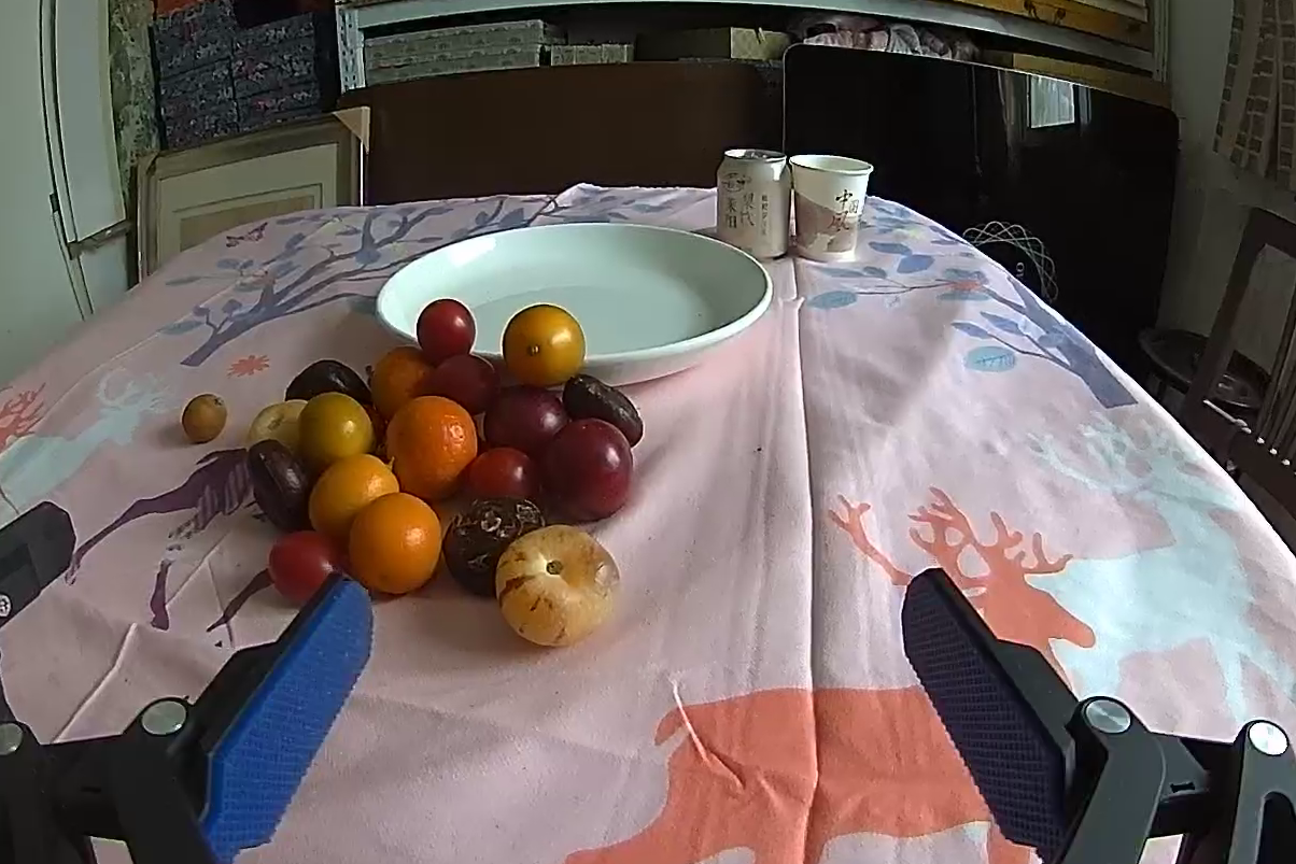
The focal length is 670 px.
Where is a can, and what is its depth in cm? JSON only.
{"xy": [751, 174], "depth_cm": 52.0}
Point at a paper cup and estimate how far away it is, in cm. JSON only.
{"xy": [829, 184], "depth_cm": 50.7}
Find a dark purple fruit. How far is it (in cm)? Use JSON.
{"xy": [279, 476], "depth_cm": 24.5}
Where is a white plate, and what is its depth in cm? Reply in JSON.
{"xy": [656, 296], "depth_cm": 47.2}
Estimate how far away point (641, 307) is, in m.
0.456
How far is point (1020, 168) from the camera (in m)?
1.134
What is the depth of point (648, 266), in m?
0.508
